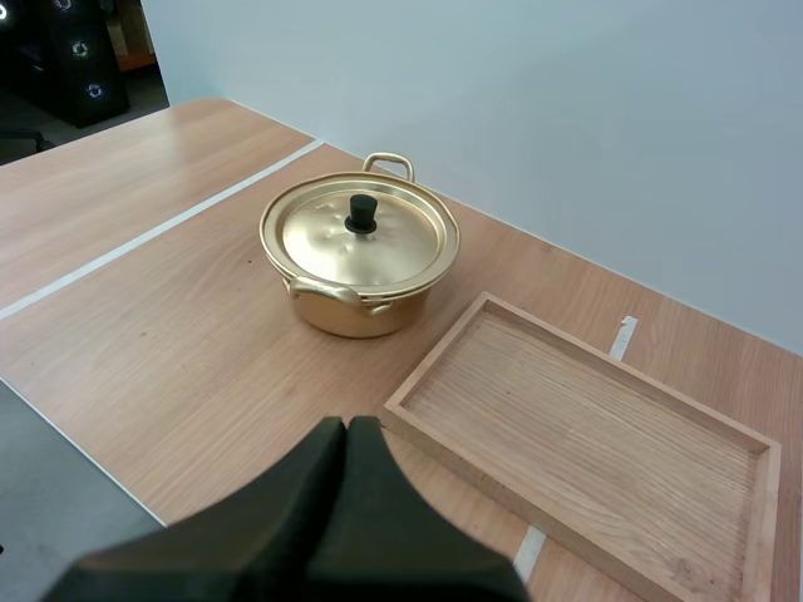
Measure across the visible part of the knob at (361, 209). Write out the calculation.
Real span: about 3.3 cm
Endpoints: (361, 193), (361, 233)
Apparent span = 233 - 193 = 40 px
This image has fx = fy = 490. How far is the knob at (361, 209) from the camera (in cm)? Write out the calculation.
Depth = focal length * real span / apparent span = 490 * 3.3 / 40 = 40.4 cm
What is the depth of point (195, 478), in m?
0.32
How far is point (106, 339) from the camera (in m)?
0.39
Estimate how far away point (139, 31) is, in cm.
209.8
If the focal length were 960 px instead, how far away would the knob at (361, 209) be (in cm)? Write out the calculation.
Depth = focal length * real span / apparent span = 960 * 3.3 / 40 = 79.2 cm
